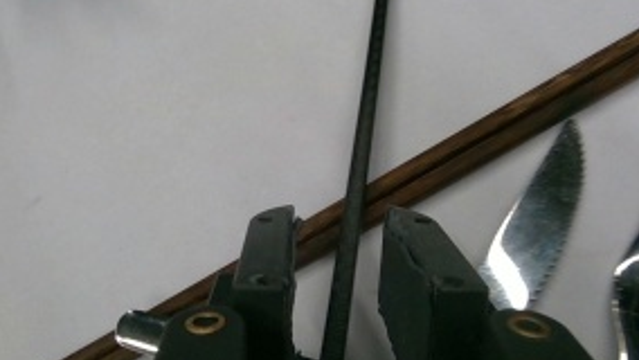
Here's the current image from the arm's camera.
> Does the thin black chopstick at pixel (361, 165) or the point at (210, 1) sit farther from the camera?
point at (210, 1)
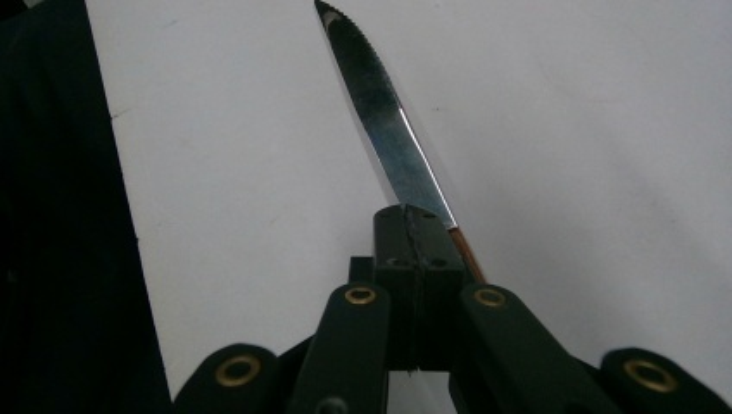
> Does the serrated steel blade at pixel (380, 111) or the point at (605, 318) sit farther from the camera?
serrated steel blade at pixel (380, 111)
